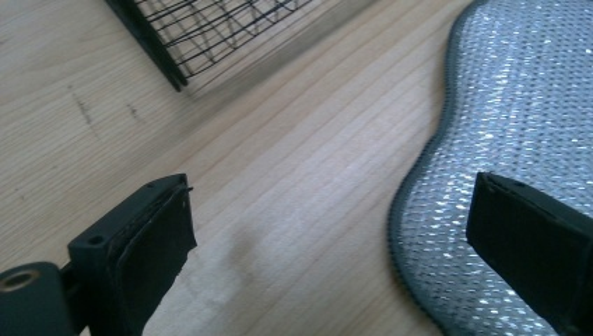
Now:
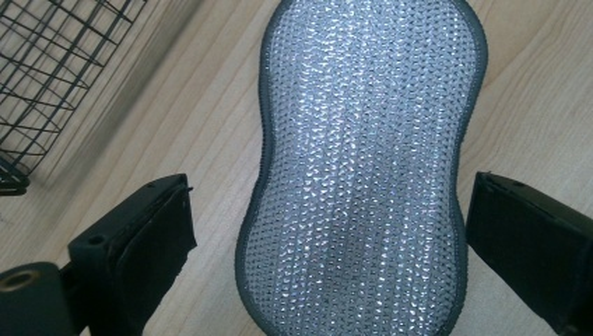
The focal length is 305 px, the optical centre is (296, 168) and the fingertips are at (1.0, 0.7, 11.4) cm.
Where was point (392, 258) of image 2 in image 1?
out of view
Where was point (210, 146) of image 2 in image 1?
[375, 102]
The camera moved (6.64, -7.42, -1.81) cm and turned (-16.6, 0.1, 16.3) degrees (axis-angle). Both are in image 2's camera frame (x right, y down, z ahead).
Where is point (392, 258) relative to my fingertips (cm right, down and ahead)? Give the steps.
Same point in image 1: out of view, so can't triangulate
Depth by eye ≈ 12.3 cm
Right of the camera = (x − centre x) × depth ÷ focal length = (392 − 296) × 12.3 ÷ 305 = 3.9 cm
Down from the camera = (y − centre y) × depth ÷ focal length = (258 − 168) × 12.3 ÷ 305 = 3.6 cm
Offset = (right, down, depth) − fingertips = (3.9, 3.6, 12.3) − (1.0, 0.7, 11.4) = (2.9, 2.9, 0.9) cm
Would the fingertips close on that exact spot? no
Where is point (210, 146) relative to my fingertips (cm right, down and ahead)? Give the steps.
Same point in image 1: (375, 102)
Lens distortion: small
Without the rotation = (375, 102) rotated by (16.6, -0.1, -16.3) degrees = (346, -22)
Disparity in y = -22 − 146 = -168 px
Pixels from centre = -22 − 168 = -190 px
Depth = (focal length × move down − pixels from centre × move ahead) ÷ disparity = (305 × (-7.42) − (-190) × (-1.81)) ÷ (-168) = (-2263.1 − 343.9) ÷ (-168) = -2607 ÷ (-168) = 15.5 cm
Right of the camera = (x − centre x) × depth ÷ focal length = (210 − 296) × 15.5 ÷ 305 = -4.4 cm
Down from the camera = (y − centre y) × depth ÷ focal length = (146 − 168) × 15.5 ÷ 305 = -1.1 cm
Offset = (right, down, depth) − fingertips = (-4.4, -1.1, 15.5) − (1.0, 0.7, 11.4) = (-5.4, -1.8, 4.1) cm
Would the fingertips close on that exact spot? no
